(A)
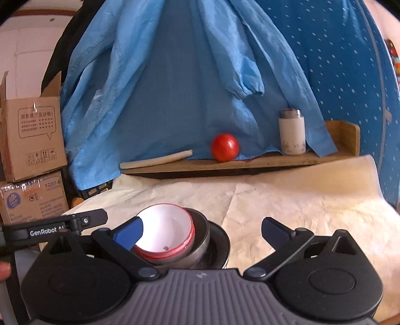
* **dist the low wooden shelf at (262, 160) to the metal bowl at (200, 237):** 27.7 cm
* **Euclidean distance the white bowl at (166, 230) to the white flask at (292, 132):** 35.3 cm
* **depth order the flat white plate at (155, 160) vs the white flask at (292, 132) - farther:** the flat white plate
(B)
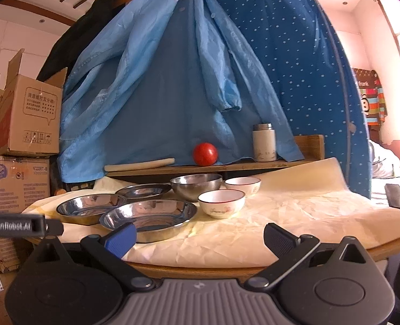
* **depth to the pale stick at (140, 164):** 62.4 cm
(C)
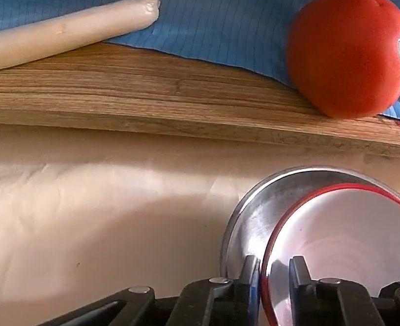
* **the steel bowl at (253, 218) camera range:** 16.8 cm
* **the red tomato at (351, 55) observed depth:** 16.3 cm
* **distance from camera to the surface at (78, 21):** 18.3 cm
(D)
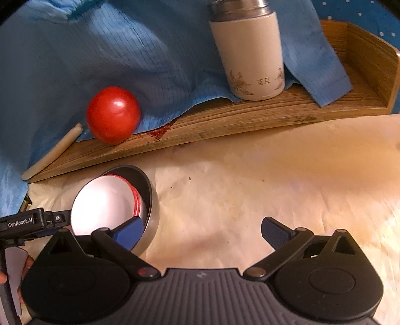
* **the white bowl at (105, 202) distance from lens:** 20.4 cm
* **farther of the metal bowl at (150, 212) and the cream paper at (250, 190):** the cream paper
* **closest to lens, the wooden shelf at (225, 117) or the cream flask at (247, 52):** the cream flask
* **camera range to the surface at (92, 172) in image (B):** 58.9 cm
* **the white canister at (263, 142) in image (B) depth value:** 55.0 cm
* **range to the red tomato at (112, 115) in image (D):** 18.6 cm
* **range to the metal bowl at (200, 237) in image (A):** 22.9 cm
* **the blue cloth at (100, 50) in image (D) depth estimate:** 14.9 cm
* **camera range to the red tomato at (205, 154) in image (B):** 56.6 cm
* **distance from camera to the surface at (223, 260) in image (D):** 17.1 cm
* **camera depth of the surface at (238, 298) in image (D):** 4.3 cm
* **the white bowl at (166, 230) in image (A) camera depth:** 24.2 cm
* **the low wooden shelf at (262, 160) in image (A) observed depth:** 43.2 cm
